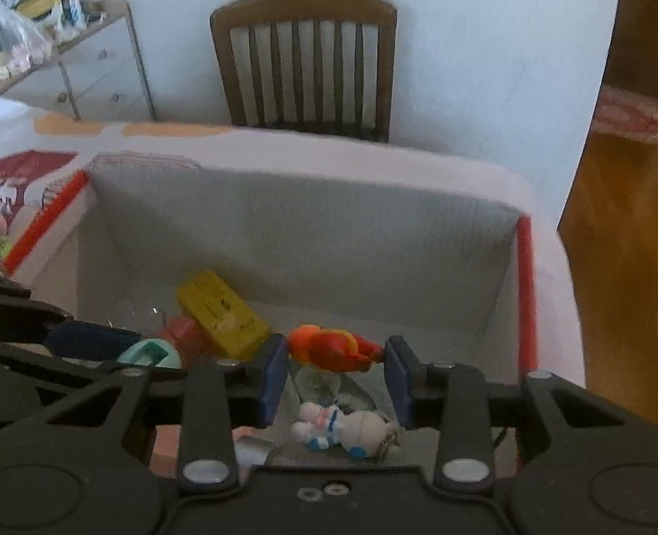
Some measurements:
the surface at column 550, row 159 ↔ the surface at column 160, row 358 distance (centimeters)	118.3
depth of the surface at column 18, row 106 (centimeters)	62.9
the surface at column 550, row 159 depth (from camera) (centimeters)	109.1
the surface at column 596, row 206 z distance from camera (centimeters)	153.3
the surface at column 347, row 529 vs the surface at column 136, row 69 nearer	surface at column 347, row 529
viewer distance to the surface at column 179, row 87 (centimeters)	120.6
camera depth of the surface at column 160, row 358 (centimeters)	20.1
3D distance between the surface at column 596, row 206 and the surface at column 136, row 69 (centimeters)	175.5
